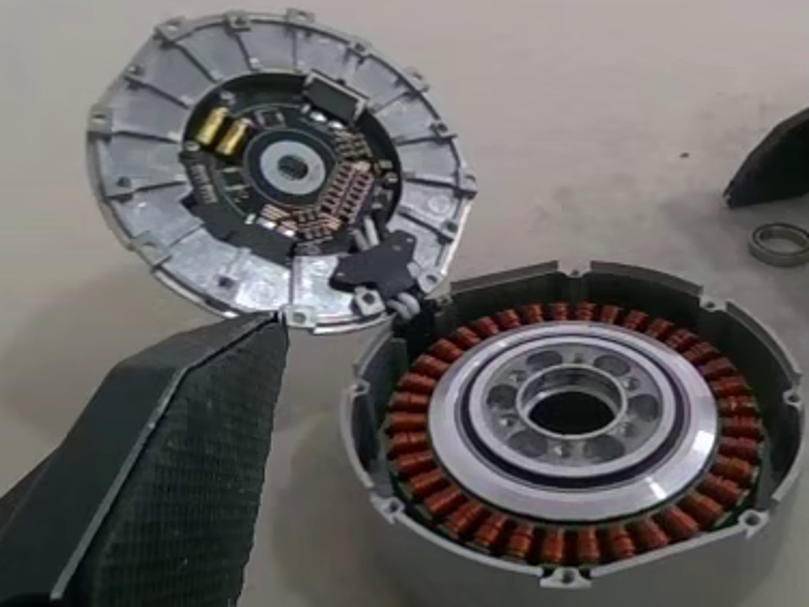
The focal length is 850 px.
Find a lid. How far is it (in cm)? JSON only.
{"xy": [285, 173], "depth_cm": 17.8}
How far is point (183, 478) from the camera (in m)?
0.072
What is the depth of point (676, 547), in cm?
13.0
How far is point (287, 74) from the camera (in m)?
0.184
